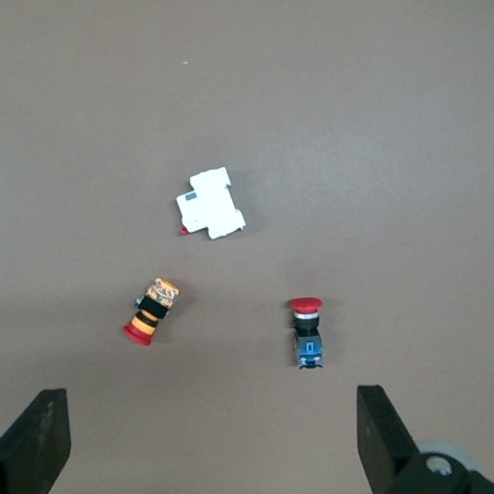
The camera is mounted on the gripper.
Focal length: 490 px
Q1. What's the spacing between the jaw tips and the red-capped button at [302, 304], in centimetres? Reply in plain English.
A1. Straight-line range from the fingertips to the red-capped button at [302, 304]: 42.3cm.

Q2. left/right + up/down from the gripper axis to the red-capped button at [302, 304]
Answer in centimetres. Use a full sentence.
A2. To line the gripper up with the red-capped button at [302, 304] in its own frame, it should move 8.2cm to the right and 9.0cm down.

